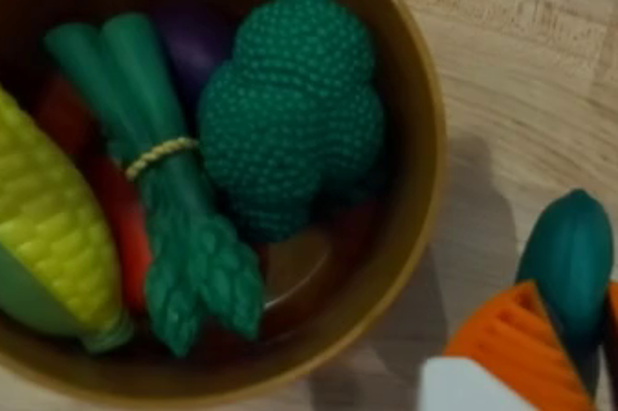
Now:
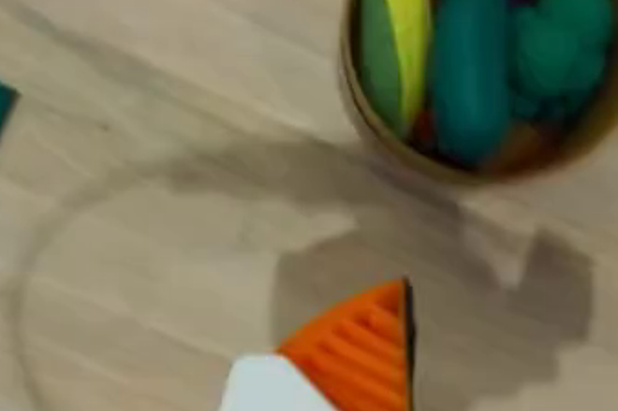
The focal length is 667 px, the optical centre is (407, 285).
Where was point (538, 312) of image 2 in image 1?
out of view
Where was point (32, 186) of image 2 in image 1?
out of view
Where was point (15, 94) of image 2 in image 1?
out of view
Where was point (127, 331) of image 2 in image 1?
out of view
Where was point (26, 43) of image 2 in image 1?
out of view
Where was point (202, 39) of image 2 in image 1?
out of view
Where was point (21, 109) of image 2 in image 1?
out of view
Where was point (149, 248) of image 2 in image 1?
out of view
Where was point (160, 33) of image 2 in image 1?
out of view
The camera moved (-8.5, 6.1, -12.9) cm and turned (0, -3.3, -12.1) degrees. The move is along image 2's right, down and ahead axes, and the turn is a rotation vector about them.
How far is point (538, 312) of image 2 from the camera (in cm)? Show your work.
In image 1: out of view, so can't triangulate
Depth ≈ 40.6 cm
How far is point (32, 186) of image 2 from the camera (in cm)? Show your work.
In image 1: out of view, so can't triangulate
Depth ≈ 36.5 cm
